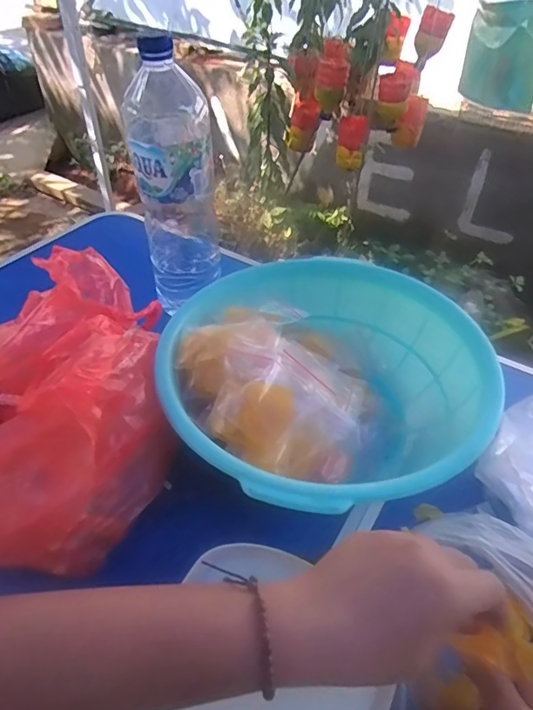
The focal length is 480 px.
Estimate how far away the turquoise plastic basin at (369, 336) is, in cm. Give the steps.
Endpoints: (155, 384), (505, 387)
Actual size: about 34.6 cm
Size in the image = sqrt((505 - 155)^2 + (387 - 384)^2) = 350 px
Depth = focal length * actual size / size in the image = 480 * 34.6 / 350 = 47.5 cm
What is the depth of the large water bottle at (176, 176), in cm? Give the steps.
Endpoints: (141, 36), (176, 311)
Actual size: about 31.2 cm
Size in the image = sqrt((176 - 141)^2 + (311 - 36)^2) = 277 px
Depth = focal length * actual size / size in the image = 480 * 31.2 / 277 = 54.1 cm
